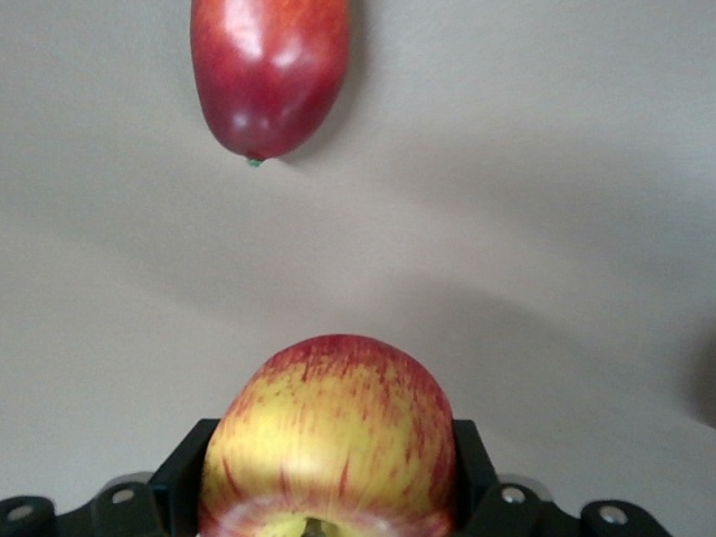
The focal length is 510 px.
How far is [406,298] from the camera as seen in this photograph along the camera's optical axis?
27.4cm

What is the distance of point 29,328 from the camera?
0.33m

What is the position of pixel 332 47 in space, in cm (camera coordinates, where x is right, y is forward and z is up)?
(-1.0, 20.4, 9.0)

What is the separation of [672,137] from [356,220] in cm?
15.3

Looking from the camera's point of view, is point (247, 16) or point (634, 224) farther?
point (634, 224)

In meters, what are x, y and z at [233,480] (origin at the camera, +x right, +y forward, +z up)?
(-0.030, 0.120, -0.050)

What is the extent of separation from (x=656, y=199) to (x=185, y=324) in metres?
0.27

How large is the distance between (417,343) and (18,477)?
32.5cm

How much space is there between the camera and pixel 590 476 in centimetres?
28.6

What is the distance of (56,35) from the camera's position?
266mm

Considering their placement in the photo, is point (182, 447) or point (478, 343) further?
point (478, 343)

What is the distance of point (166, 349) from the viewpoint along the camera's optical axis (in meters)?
0.32

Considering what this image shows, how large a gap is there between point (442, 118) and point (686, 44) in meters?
0.11

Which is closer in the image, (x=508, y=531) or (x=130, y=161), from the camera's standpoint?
(x=508, y=531)

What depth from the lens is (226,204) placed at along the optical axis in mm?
278

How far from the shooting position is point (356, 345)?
5.76 inches

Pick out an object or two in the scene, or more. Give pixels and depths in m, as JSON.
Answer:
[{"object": "apple", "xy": [328, 449], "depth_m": 0.116}]

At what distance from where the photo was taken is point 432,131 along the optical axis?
0.802 ft
